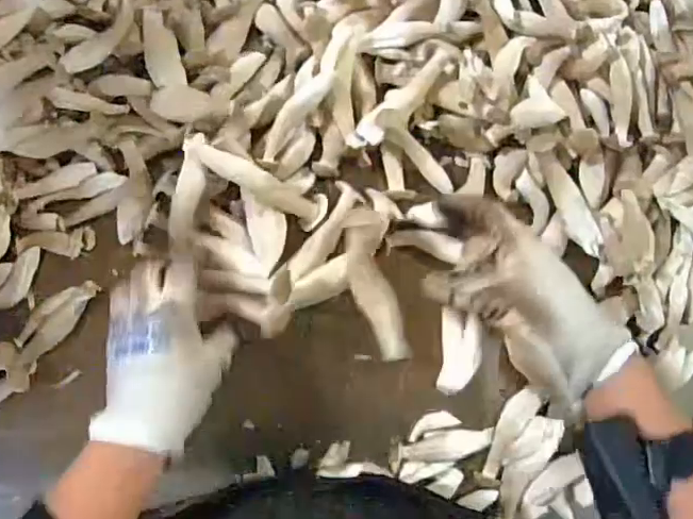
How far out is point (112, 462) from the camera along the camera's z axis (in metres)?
0.38

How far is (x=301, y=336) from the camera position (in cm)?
54.1

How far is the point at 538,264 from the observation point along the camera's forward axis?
411mm

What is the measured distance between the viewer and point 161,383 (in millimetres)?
408
